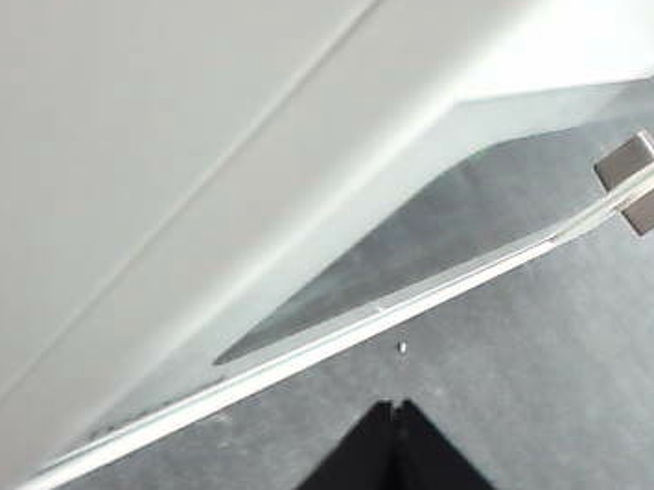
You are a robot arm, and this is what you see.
Give me the range from the camera to the side wall at (161, 39). In millimeters, please. No need to be exact. Answer: Judging by eye, the side wall at (161, 39) is 118 mm from the camera.
Report the depth value at the spot at (363, 441). In millimeters, please. No need to be exact. Answer: From where the picture was taken, the spot at (363, 441) is about 113 mm away.
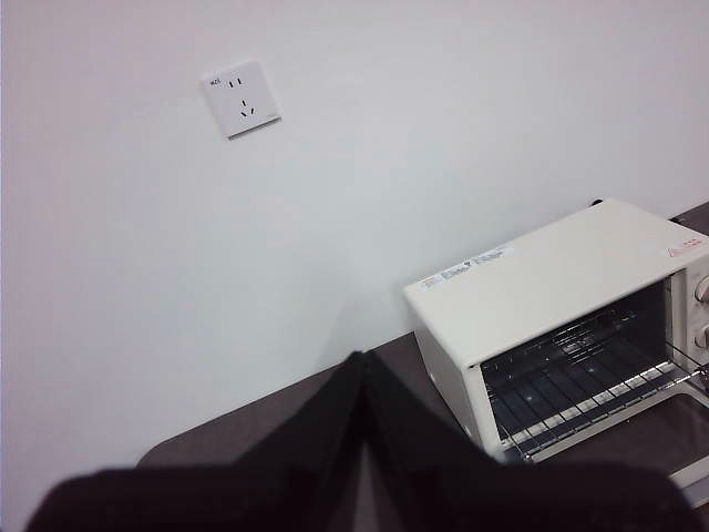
Give me the range from the camera to the wall socket at (240, 99). In millimeters, please. No need to be exact. Answer: Judging by eye, the wall socket at (240, 99) is 743 mm from the camera.
Report the depth value at the spot at (600, 141). In millimeters, please. No need to be exact. Answer: From where the picture was taken, the spot at (600, 141) is about 928 mm away.
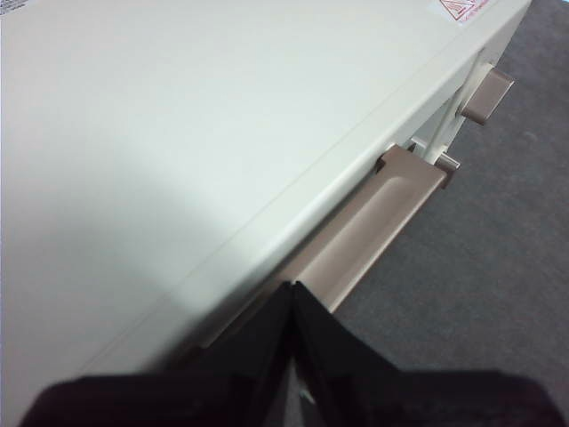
Give me the range from the camera to the handle at (364, 231). In millimeters, please. No need to be exact. Answer: Judging by eye, the handle at (364, 231) is 155 mm from the camera.
Report the depth value at the spot at (524, 37). In millimeters, please. No need to be exact. Answer: From where the picture was taken, the spot at (524, 37) is about 570 mm away.
